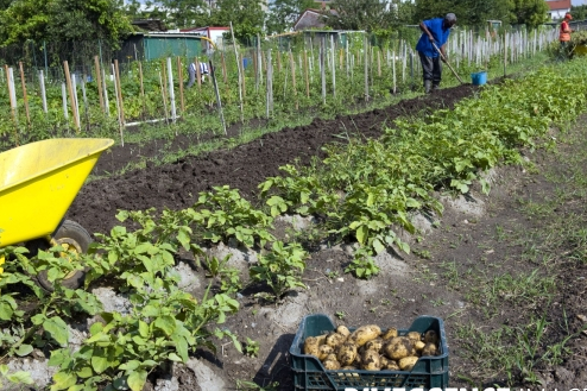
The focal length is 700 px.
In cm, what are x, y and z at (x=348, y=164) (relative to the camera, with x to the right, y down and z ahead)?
(51, -29, 645)

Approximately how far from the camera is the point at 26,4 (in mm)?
24667

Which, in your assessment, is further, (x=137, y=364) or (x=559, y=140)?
(x=559, y=140)

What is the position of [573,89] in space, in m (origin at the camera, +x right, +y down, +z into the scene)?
(4.35, -1.64, 10.78)

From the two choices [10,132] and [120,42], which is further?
[120,42]

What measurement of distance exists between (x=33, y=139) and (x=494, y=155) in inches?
274

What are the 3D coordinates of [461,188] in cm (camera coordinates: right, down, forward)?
(145, -6, 599)

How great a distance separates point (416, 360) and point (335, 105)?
1041 cm

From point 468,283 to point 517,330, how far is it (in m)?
0.77

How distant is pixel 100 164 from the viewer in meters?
8.68

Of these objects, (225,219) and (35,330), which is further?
(225,219)

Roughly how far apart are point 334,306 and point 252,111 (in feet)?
29.0

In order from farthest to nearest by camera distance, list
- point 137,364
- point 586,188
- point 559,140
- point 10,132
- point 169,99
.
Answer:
point 169,99, point 10,132, point 559,140, point 586,188, point 137,364

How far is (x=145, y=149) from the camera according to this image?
9589 mm

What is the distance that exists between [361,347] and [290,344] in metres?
0.62

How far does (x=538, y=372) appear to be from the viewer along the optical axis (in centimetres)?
336

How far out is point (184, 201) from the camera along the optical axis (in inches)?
237

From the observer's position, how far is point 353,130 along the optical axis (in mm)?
9228

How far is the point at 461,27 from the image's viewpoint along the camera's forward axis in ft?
88.1

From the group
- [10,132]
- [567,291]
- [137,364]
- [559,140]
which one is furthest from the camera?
[10,132]

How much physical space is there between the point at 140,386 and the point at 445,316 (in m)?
2.01

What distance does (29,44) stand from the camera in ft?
70.8

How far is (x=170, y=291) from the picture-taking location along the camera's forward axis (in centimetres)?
373
